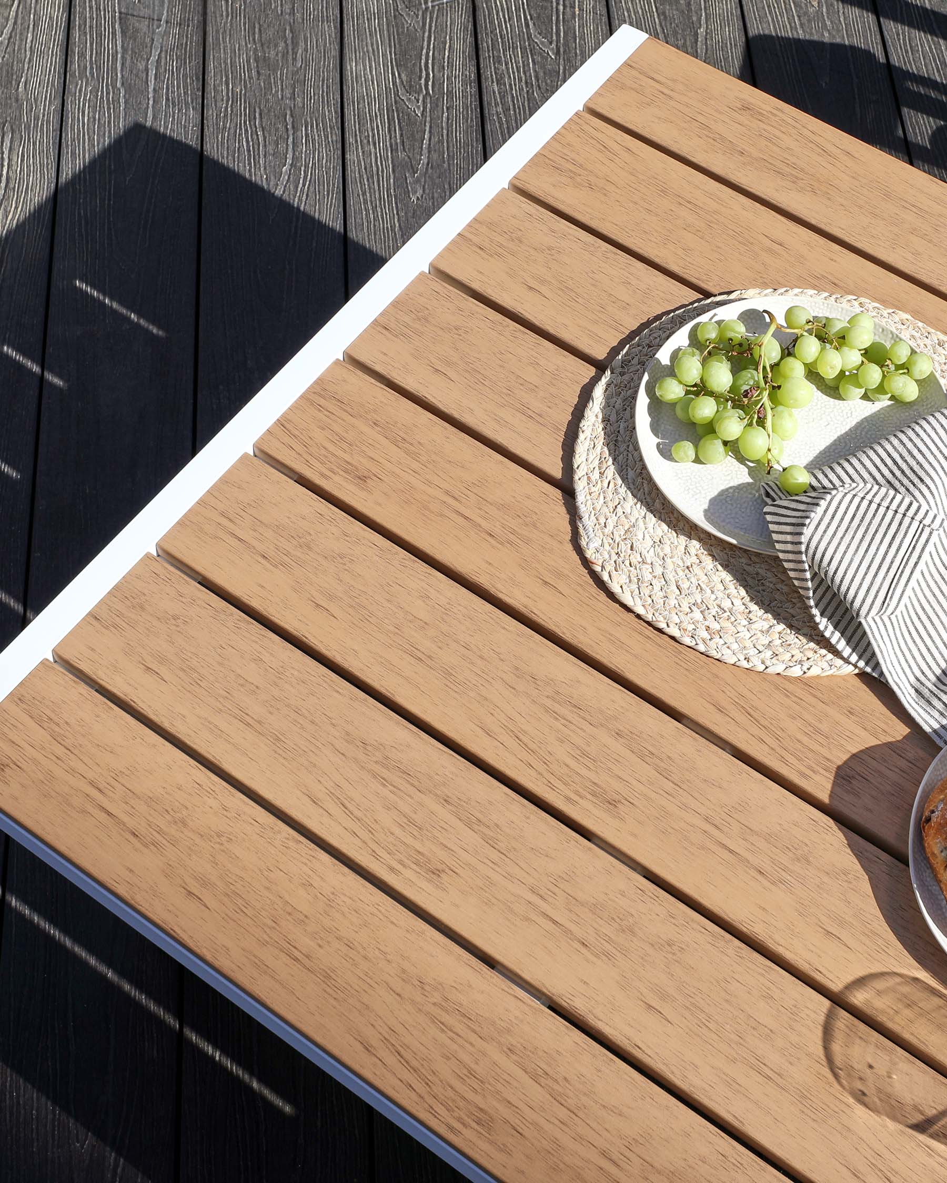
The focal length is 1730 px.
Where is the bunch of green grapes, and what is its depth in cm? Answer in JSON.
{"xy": [778, 382], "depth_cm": 122.7}
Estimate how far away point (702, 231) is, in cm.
135.5
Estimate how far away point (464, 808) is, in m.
1.146
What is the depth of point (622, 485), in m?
1.234
